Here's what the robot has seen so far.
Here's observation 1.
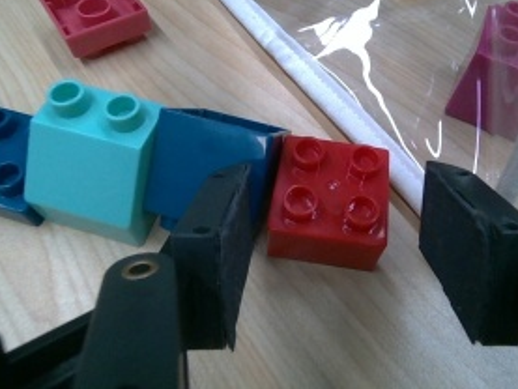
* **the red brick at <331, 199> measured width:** 3.1 cm
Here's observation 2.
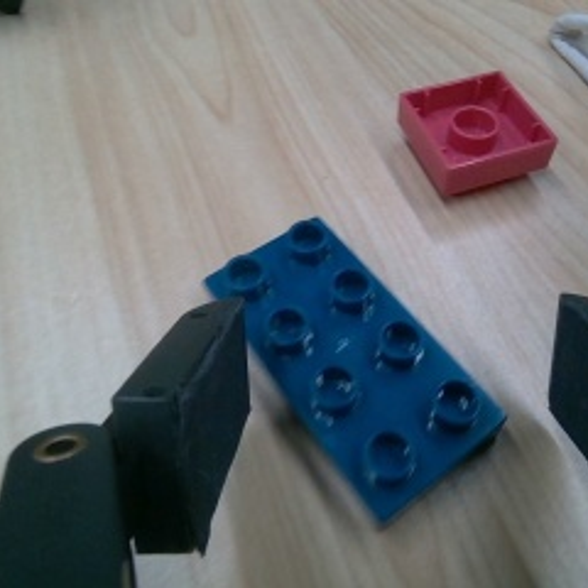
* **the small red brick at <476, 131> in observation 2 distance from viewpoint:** 14.8 cm
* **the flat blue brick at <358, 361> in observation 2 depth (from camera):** 10.8 cm
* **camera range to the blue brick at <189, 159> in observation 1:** 10.9 cm
